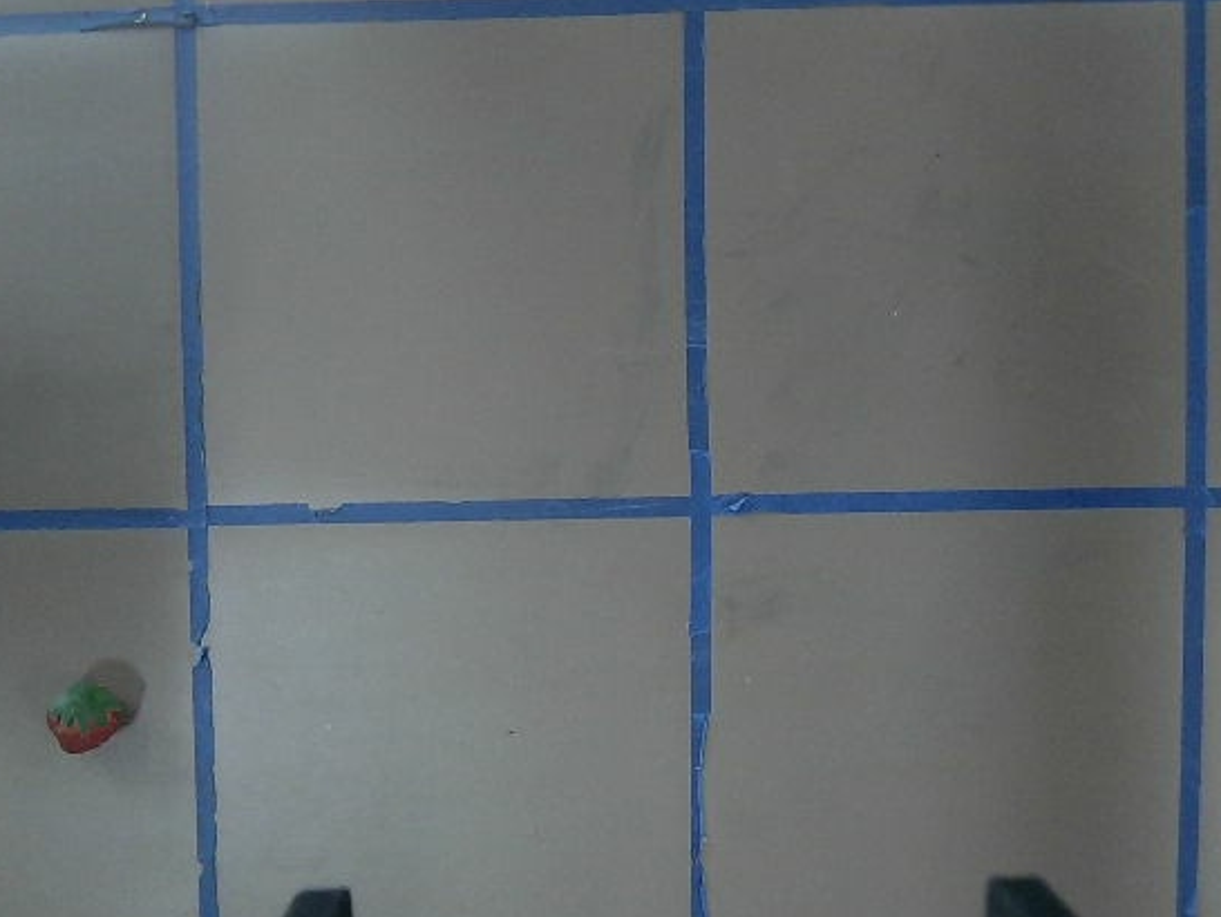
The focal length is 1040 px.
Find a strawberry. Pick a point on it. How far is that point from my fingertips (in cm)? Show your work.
Where the fingertips would meet: pixel (664, 907), depth: about 16.0 cm
Strawberry: pixel (86, 719), depth: about 48.3 cm
Forward = object depth - fingertip depth = 48.3 - 16.0 = 32.3 cm
Right of the fingertips: about -24.4 cm
Down from the fingertips: about 2.9 cm
Total distance = sqrt(forward^2 + right^2 + down^2) = sqrt(32.3^2 + (-24.4)^2 + 2.9^2) = 40.6 cm
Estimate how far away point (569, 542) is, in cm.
50.3
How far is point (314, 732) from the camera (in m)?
0.510
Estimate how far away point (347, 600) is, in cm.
50.7
